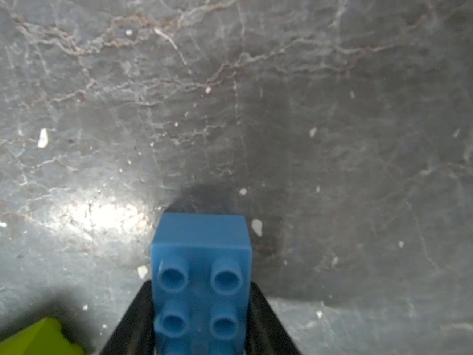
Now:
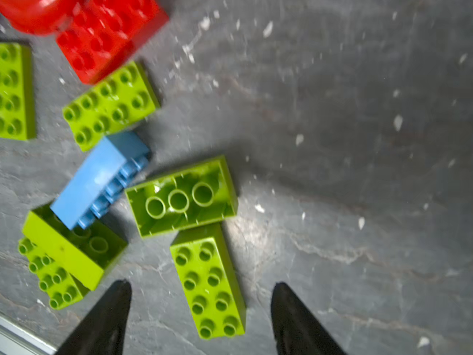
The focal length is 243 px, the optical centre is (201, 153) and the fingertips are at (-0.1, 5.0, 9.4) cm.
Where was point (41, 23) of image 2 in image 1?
out of view
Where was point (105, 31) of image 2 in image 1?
out of view
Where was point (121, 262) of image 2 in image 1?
out of view
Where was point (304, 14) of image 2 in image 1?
[84, 108]
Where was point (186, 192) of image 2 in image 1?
out of view
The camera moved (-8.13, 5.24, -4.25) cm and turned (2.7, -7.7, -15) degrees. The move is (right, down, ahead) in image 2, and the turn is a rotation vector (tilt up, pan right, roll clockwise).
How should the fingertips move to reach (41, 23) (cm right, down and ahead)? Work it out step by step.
Same point in image 1: out of view, so can't triangulate
Estimated depth: about 16.2 cm
Right of the camera: about -10.6 cm
Down from the camera: about -8.1 cm
From the fingertips = (right, down, depth) - fingertips = (-10.6, -8.1, 16.2) - (-0.1, 5.0, 9.4) = (-10.5, -13.1, 6.8) cm
Is that point where the fingertips would close? no
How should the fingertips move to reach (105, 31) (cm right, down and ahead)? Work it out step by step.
Same point in image 1: out of view, so can't triangulate
Estimated depth: about 14.3 cm
Right of the camera: about -5.6 cm
Down from the camera: about -6.7 cm
From the fingertips = (right, down, depth) - fingertips = (-5.6, -6.7, 14.3) - (-0.1, 5.0, 9.4) = (-5.5, -11.7, 4.9) cm
Is that point where the fingertips would close? no
